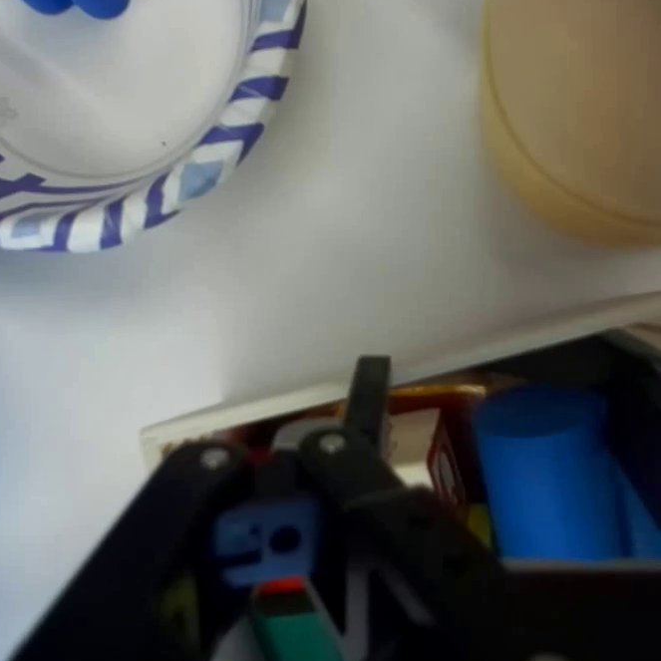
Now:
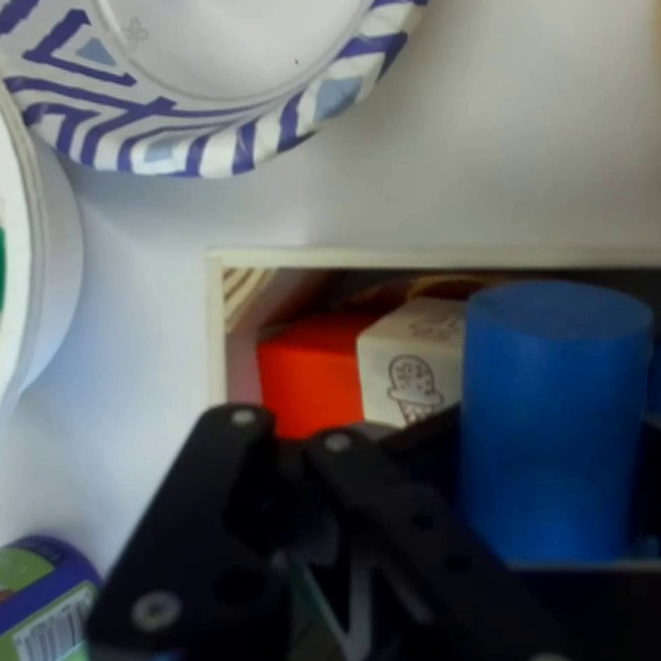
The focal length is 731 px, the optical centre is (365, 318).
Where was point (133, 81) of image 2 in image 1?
[0, 158]
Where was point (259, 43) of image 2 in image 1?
[127, 125]
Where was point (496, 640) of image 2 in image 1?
on the gripper
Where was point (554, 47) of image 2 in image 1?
[397, 136]
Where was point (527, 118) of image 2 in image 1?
[376, 197]
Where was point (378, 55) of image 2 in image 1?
[237, 142]
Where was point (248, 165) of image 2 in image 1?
[116, 240]
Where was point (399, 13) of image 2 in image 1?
[256, 106]
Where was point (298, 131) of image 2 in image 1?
[163, 209]
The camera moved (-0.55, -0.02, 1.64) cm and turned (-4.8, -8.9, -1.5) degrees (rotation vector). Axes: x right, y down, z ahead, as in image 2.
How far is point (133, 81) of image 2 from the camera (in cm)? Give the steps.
Match in image 1: (0, 158)
Lens distortion: small
Corrected for the turn = (0, 158) rotated by (4.8, 8.9, 1.5) degrees = (131, 97)
Shift in y = 97 - 81 = 16 px
Pixels from centre = 97 - 318 = -221 px
Depth = (focal length * move down - pixels from centre * move ahead) / shift = (731 * (-0.02) - (-221) * 1.64) / 16 = (-14.62 - (-362.44)) / 16 = 347.82 / 16 = 21.7 cm
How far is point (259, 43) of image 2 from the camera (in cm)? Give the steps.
Match in image 1: (127, 125)
Lens distortion: small
Corrected for the turn = (127, 125) rotated by (4.8, 8.9, 1.5) degrees = (249, 62)
Shift in y = 62 - 43 = 19 px
Pixels from centre = 62 - 318 = -256 px
Depth = (focal length * move down - pixels from centre * move ahead) / shift = (731 * (-0.02) - (-256) * 1.64) / 19 = (-14.62 - (-419.84)) / 19 = 405.22 / 19 = 21.3 cm
